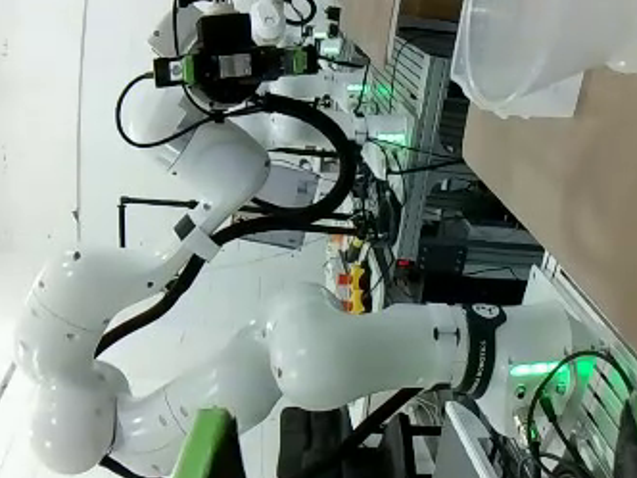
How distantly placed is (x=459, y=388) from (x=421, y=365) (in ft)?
0.22

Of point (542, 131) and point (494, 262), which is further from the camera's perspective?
point (494, 262)

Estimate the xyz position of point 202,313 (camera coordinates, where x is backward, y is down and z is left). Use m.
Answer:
(-4.209, 0.455, 0.716)

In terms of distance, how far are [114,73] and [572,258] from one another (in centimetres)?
389.8

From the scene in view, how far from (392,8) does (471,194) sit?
852 mm

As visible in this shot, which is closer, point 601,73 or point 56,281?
point 601,73

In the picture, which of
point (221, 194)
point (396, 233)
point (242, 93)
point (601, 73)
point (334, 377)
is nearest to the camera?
point (601, 73)

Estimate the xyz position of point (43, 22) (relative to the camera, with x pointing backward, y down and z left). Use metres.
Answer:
(-3.861, -1.297, 1.692)

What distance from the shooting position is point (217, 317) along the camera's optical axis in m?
4.21

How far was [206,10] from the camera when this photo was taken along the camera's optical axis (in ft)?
2.24

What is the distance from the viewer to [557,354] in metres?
0.84

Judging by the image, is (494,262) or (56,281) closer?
(56,281)

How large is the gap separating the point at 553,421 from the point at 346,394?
263 mm

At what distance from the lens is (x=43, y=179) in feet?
13.87

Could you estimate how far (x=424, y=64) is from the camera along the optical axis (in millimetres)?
1851

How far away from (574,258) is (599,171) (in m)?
0.09

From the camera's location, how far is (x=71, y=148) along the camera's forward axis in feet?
13.73

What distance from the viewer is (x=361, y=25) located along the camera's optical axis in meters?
2.11

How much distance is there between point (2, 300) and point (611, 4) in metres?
4.59

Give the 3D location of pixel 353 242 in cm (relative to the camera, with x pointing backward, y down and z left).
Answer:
(-231.0, 1.3, -11.7)

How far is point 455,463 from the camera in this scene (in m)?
1.10

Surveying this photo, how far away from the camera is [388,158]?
1.97 m

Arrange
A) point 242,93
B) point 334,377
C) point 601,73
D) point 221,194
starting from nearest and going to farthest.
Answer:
1. point 601,73
2. point 242,93
3. point 334,377
4. point 221,194
